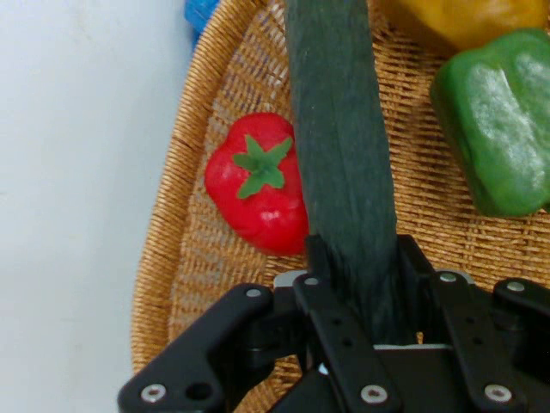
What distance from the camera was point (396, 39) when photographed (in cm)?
30.4

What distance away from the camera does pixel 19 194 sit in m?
0.376

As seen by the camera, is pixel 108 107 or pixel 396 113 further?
pixel 108 107

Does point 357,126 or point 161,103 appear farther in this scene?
point 161,103

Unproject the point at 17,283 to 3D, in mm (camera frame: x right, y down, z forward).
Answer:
(-186, 56, 379)

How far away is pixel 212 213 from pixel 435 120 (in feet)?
0.469

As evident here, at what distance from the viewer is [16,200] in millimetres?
375

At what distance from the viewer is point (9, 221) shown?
37.3 centimetres

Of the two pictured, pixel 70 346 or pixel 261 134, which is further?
pixel 70 346

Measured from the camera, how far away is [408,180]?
11.92 inches

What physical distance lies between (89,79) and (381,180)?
301 mm

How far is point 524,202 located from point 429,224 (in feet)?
0.251

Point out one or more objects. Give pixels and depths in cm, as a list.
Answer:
- red tomato [257, 184]: 27.4 cm

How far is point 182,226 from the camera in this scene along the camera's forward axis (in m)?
0.306

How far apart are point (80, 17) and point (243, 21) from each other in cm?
16.2

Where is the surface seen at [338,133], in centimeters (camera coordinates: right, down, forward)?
(2.2, -2.6, 18.4)

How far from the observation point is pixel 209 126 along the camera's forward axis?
1.024 feet

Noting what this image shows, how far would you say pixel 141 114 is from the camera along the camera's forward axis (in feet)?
1.399
